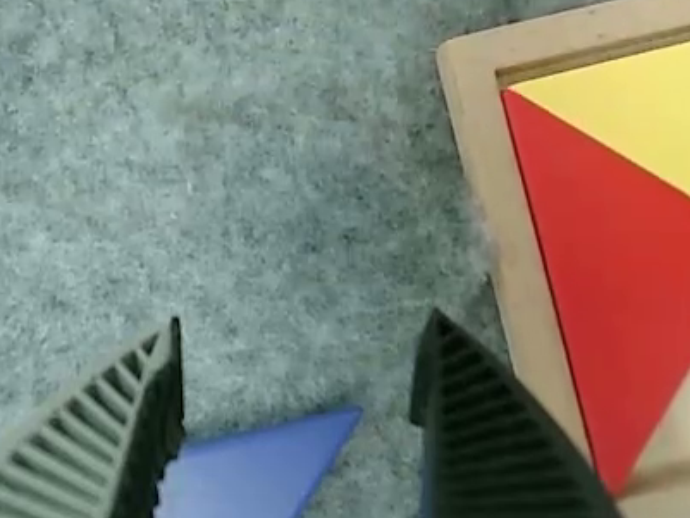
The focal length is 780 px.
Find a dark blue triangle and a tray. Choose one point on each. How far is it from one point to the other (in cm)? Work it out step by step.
Dark blue triangle: at (250, 489), depth ≈ 17.9 cm
Tray: at (468, 114), depth ≈ 18.8 cm
Difference in the image plane ≈ 10.2 cm
Depth difference = 18.8 - 17.9 = 0.9 cm
Straight-line distance = √(difference in the image plane² + depth difference²) = √(10.2² + 0.9²) = 10.2 cm
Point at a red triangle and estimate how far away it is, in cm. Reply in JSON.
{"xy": [635, 286], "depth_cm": 17.9}
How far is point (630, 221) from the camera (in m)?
0.180
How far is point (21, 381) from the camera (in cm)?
19.1
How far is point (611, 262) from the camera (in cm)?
17.9
